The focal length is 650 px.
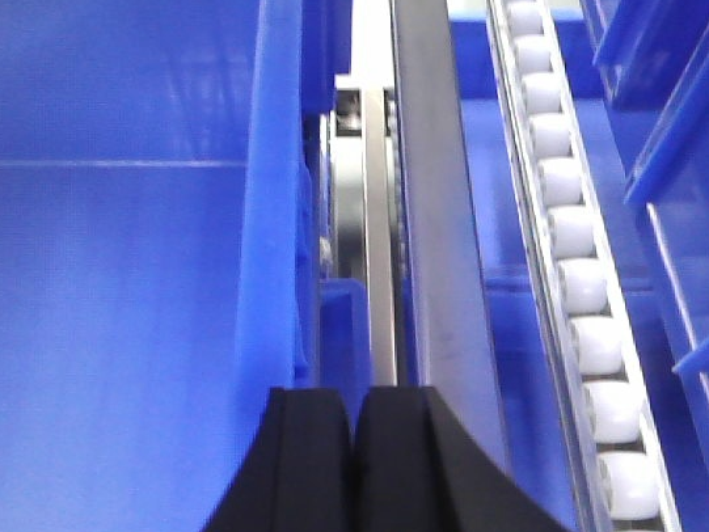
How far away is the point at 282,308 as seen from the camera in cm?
17.4

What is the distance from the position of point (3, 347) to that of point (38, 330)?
0.061ft

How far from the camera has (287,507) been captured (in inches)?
3.28

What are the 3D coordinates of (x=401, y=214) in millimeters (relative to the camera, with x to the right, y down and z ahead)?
(26, -28, 355)

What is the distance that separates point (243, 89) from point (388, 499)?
0.938 ft

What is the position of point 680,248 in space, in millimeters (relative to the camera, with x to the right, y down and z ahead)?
(161, -9, 324)

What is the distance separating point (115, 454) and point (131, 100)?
7.11 inches

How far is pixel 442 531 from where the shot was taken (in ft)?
0.273

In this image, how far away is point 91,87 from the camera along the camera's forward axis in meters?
0.333

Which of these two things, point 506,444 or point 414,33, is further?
point 414,33

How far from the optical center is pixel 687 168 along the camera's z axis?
12.41 inches

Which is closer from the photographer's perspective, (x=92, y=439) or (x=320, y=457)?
(x=320, y=457)

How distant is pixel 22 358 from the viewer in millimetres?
330

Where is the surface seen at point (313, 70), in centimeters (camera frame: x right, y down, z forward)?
(-2.3, -11.0, 36.4)

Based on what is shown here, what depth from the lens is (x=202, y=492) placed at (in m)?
0.298

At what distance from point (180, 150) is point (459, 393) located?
0.210 meters

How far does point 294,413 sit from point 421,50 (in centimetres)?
33.6

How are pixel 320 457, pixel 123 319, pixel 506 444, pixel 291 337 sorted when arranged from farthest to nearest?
pixel 123 319 → pixel 506 444 → pixel 291 337 → pixel 320 457

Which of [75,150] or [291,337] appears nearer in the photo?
[291,337]

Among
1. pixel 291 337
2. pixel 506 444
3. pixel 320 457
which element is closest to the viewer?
pixel 320 457

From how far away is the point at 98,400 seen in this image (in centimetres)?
31.9

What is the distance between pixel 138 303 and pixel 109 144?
9.6 cm

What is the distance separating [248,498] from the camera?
0.278ft
